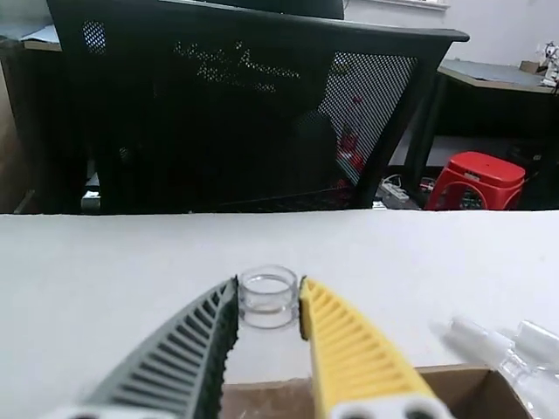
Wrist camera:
The estimated distance from the tabletop seen at (88,257) to the spot at pixel (327,65) is 319 millimetres.
The estimated distance from the spot at pixel (205,184) to the spot at pixel (489,313) is 369 millimetres.
The estimated distance from the spot at pixel (33,77) to the spot at pixel (325,112) is 1173 millimetres.
The estimated distance from the spot at pixel (378,45) to the spot at pixel (459,197) is 1201 millimetres.
The distance between the lens and the spot at pixel (205,184) is 541 millimetres.
The tabletop seen at (88,257) appears at a camera distance of 337 millimetres.
The spot at pixel (459,197) is more remote from the camera than the spot at pixel (327,65) by 1037 millimetres.
